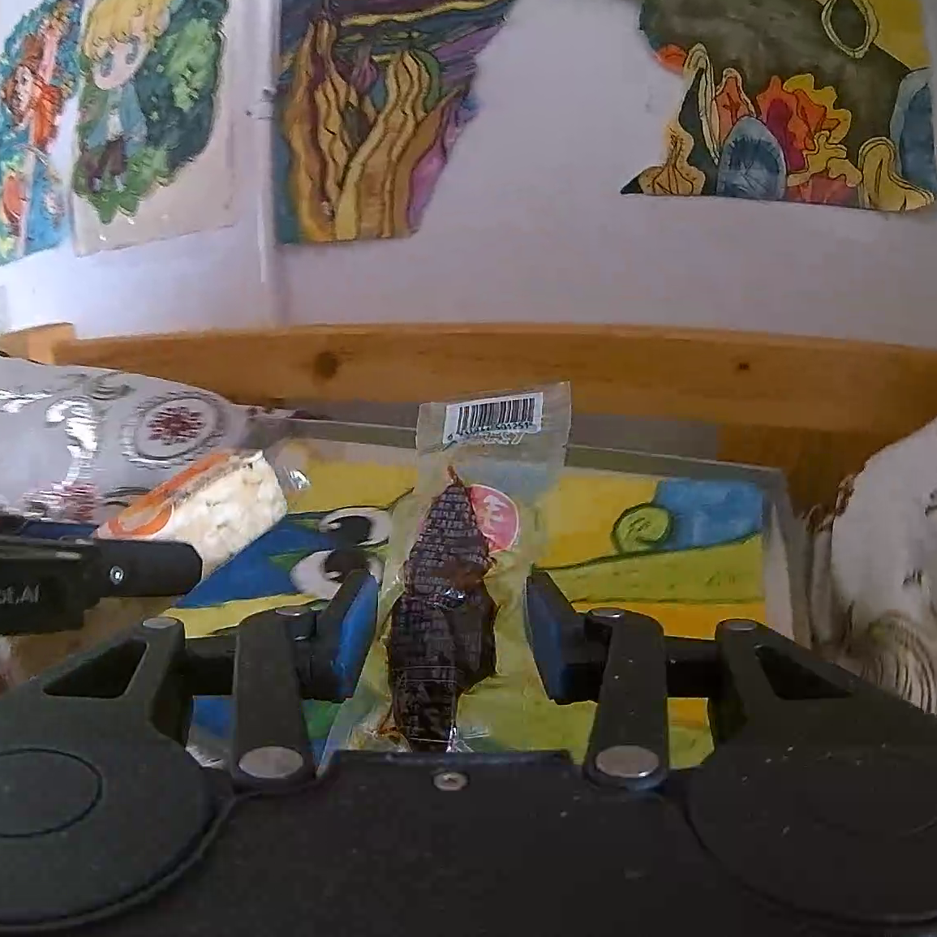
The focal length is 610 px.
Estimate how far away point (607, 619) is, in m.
0.098
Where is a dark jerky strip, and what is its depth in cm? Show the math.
Location: (441, 620)
Opposite edges: (391, 609), (496, 611)
Size in pixels = sqrt((496 - 391)^2 + (611 - 609)^2) = 105 px
True size ≈ 2.4 cm
Depth = focal length * true size / size in pixels = 610 * 2.4 / 105 = 13.9 cm
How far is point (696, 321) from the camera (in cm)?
39.7
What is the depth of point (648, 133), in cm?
36.8
